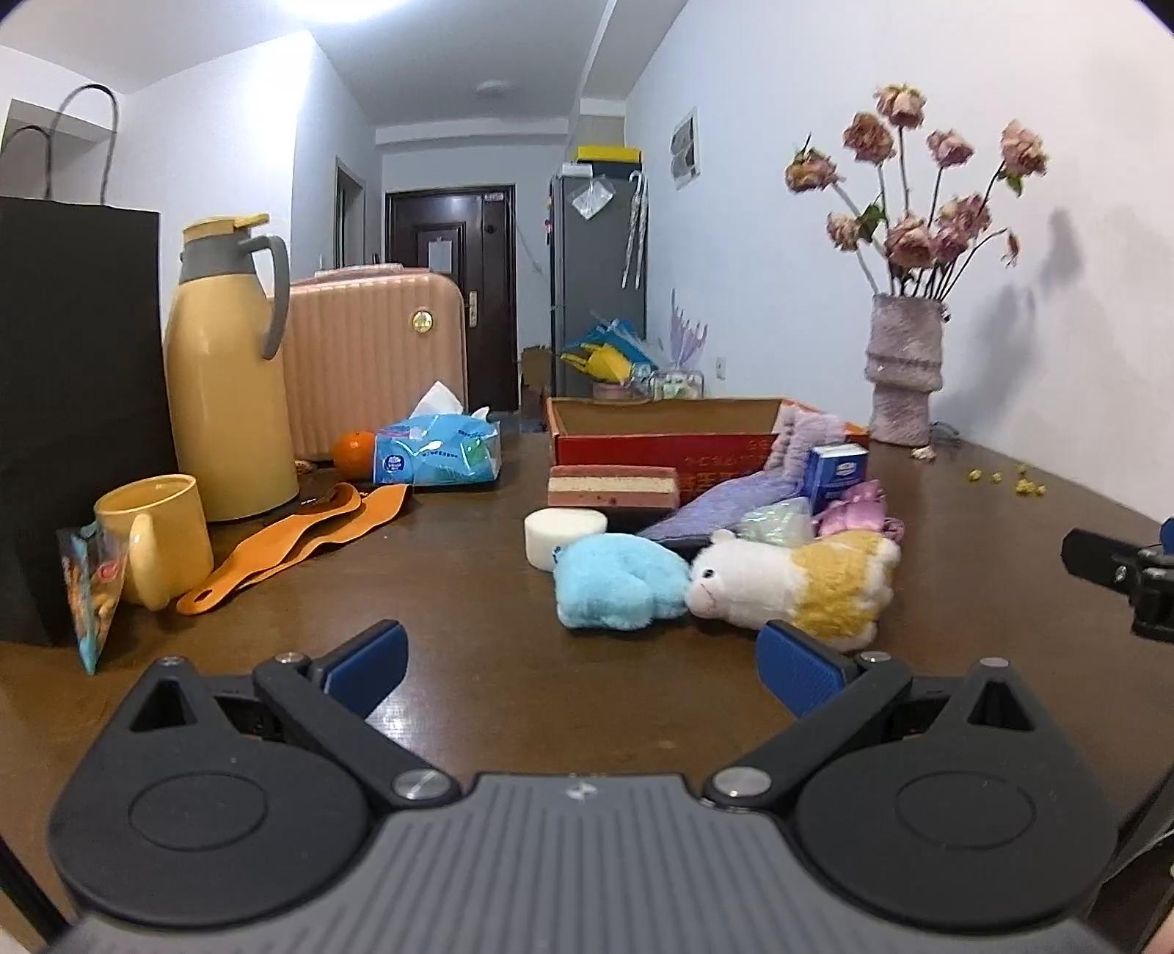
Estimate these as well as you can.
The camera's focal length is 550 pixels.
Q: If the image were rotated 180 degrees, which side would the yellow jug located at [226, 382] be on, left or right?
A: Right
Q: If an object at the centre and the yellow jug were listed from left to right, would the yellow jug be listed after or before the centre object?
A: Before
